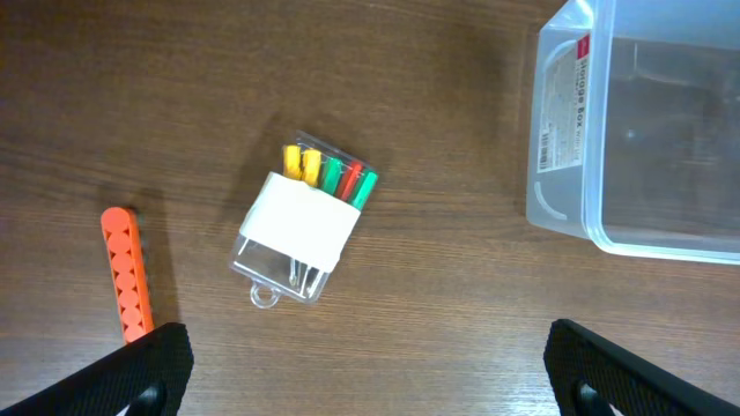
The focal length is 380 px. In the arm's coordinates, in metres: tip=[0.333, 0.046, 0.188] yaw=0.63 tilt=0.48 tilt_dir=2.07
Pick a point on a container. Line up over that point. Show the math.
Container: at (633, 183)
Where the gripper would land: (352, 256)
Offset right in the picture ≈ 0.234 m
Offset up in the picture ≈ 0.062 m
Picture right, in the arm's axes = (cos(yaw), sin(yaw)) = (cos(0.63), sin(0.63)) = (0.808, 0.589)
Picture up, in the arm's axes = (-sin(yaw), cos(yaw)) = (-0.589, 0.808)
Move = offset right * picture right + offset up * picture up = 0.234 * (0.808, 0.589) + 0.062 * (-0.589, 0.808) = (0.153, 0.188) m
Goal = tip + move = (0.333, 0.046) + (0.153, 0.188) = (0.486, 0.234) m
Length of the move = sqrt(0.153^2 + 0.188^2) = 0.242 m
Lined up before the move (within 0.02 m)? 0.242 >= 0.02, so no
